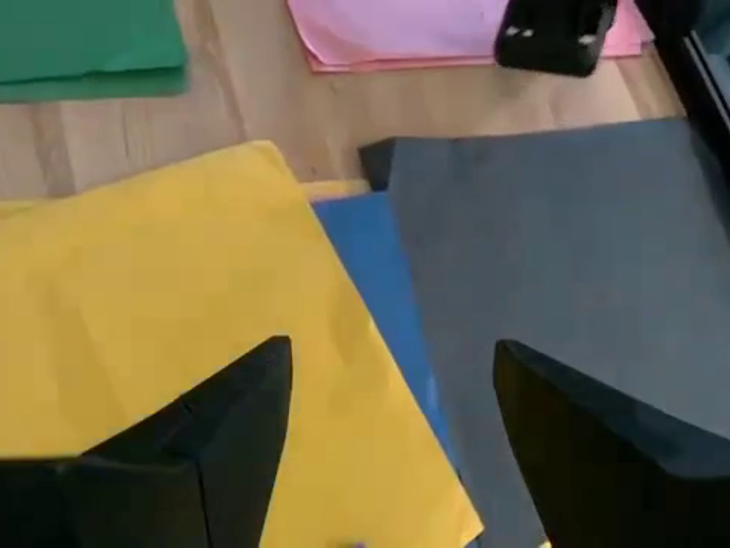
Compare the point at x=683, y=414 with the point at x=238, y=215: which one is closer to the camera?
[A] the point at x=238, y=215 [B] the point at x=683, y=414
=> [A] the point at x=238, y=215
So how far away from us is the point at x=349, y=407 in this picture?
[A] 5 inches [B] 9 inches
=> [B] 9 inches
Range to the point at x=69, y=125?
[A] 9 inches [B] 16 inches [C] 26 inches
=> [A] 9 inches
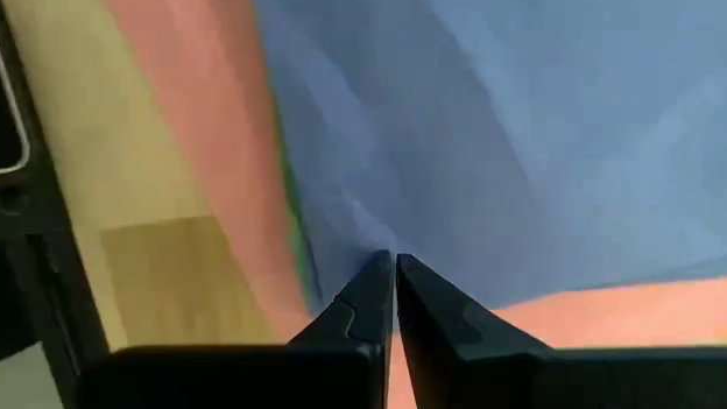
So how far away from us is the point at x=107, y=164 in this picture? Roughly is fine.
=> 4 inches.
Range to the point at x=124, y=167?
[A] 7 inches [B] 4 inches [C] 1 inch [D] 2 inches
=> [B] 4 inches
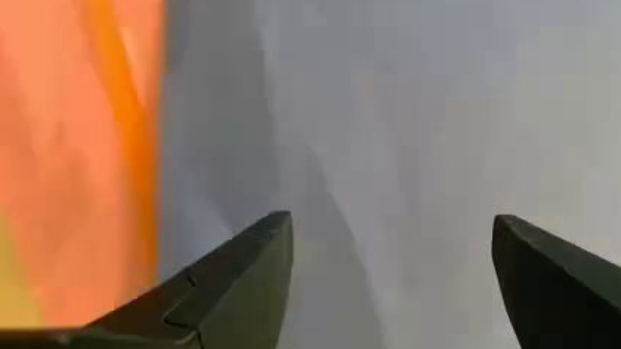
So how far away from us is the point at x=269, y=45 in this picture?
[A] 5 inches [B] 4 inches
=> [A] 5 inches
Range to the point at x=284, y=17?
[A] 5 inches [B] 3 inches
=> [A] 5 inches
